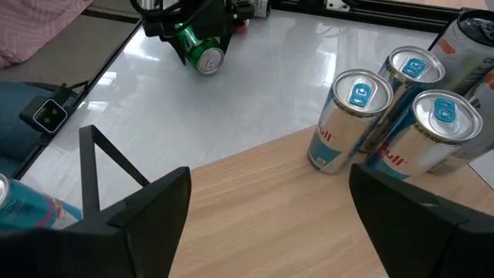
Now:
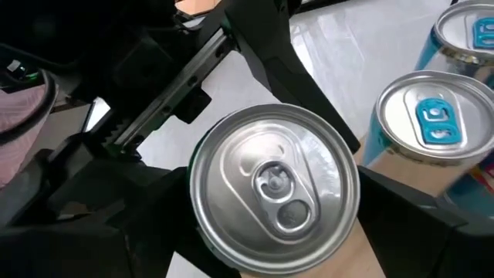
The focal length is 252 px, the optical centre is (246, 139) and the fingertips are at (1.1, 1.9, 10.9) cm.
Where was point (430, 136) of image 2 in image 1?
[353, 100]
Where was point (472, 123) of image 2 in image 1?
[375, 101]
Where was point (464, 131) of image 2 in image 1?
[369, 103]
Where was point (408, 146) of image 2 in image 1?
[341, 100]
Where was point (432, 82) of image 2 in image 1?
[369, 77]
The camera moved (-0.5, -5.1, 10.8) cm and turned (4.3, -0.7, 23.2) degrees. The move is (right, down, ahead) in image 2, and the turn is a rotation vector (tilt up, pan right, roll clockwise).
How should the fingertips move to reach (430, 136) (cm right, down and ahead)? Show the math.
Same point in image 1: (353, 100)
Lens distortion: small
With the camera's turn undone = (353, 100) rotated by (-4.3, 0.7, -23.2) degrees = (335, 79)
Disparity in x = 335 − 430 = -95 px
Pixels from centre = 335 − 246 = 89 px
Depth = (focal length × move right − pixels from centre × move ahead) / disparity = (252 × (-0.5) − 89 × 10.8) / (-95) = (-126 − 961.2) / (-95) = -1087.2 / (-95) = 11.4 cm
Right of the camera = (x − centre x) × depth / focal length = (430 − 246) × 11.4 / 252 = 8.3 cm
Down from the camera = (y − centre y) × depth / focal length = (136 − 139) × 11.4 / 252 = -0.1 cm
Offset = (right, down, depth) − fingertips = (8.3, -0.1, 11.4) − (1.1, 1.9, 10.9) = (7.2, -2.0, 0.5) cm
Between the fingers? no
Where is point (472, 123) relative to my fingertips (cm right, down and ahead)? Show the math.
Same point in image 1: (375, 101)
Lens distortion: small
With the camera's turn undone = (375, 101) rotated by (-4.3, 0.7, -23.2) degrees = (355, 72)
Disparity in x = 355 − 472 = -117 px
Pixels from centre = 355 − 246 = 109 px
Depth = (focal length × move right − pixels from centre × move ahead) / disparity = (252 × (-0.5) − 109 × 10.8) / (-117) = (-126 − 1177.2) / (-117) = -1303.2 / (-117) = 11.1 cm
Right of the camera ≈ 10.1 cm
Down from the camera ≈ -0.7 cm
Offset = (right, down, depth) − fingertips = (10.1, -0.7, 11.1) − (1.1, 1.9, 10.9) = (9.0, -2.6, 0.2) cm
Between the fingers? no
